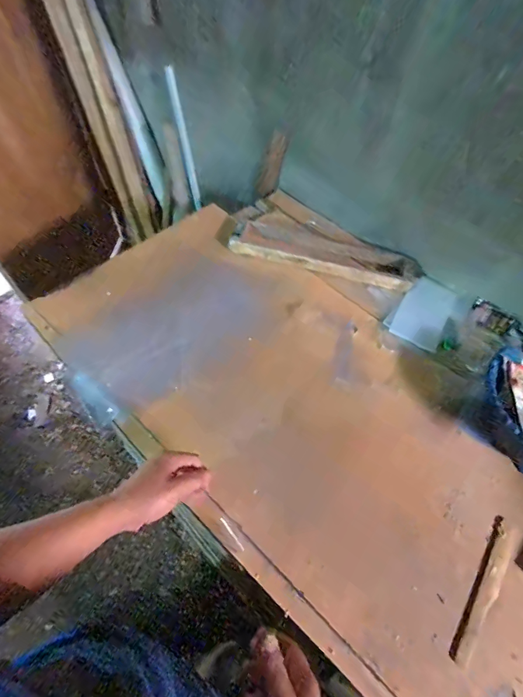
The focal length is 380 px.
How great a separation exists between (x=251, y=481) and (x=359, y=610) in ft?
0.815

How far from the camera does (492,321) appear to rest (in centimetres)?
82.1

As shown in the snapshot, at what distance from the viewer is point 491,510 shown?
0.610 m

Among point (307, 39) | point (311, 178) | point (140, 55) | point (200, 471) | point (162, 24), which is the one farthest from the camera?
point (140, 55)

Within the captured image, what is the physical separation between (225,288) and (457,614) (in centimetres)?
66.9

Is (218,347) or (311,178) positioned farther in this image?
(311,178)

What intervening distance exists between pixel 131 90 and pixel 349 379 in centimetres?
128.5

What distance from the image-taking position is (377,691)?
0.476 m

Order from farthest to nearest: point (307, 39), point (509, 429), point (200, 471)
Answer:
1. point (307, 39)
2. point (509, 429)
3. point (200, 471)

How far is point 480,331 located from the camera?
32.20 inches

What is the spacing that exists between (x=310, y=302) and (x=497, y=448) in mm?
443

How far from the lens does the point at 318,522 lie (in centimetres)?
63.5

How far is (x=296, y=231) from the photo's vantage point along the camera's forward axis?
0.968 m

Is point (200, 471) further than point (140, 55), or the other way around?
point (140, 55)

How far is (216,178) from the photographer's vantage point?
1370 mm

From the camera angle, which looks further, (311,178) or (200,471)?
(311,178)

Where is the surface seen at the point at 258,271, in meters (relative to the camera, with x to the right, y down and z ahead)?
(-0.007, -0.174, 0.849)

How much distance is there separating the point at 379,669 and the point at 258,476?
1.011 feet

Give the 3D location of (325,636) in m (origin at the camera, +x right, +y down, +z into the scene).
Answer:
(0.088, 0.395, 0.517)

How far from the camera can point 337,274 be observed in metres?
0.891

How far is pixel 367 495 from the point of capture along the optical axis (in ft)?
2.088

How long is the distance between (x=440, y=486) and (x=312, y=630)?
0.291 m

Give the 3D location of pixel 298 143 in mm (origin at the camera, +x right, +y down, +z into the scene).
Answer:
(95, -526, 970)
